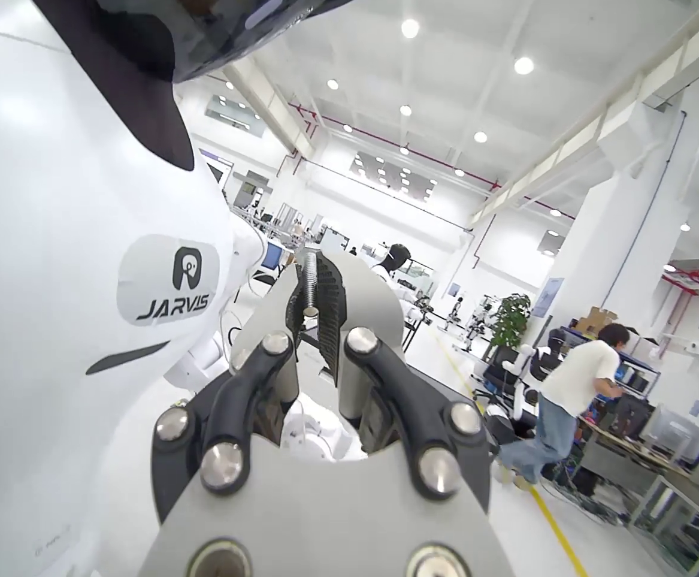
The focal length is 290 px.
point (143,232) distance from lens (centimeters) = 18
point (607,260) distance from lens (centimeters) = 379
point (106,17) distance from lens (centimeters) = 16
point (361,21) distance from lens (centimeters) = 407
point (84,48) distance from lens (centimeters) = 15
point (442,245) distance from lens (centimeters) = 735
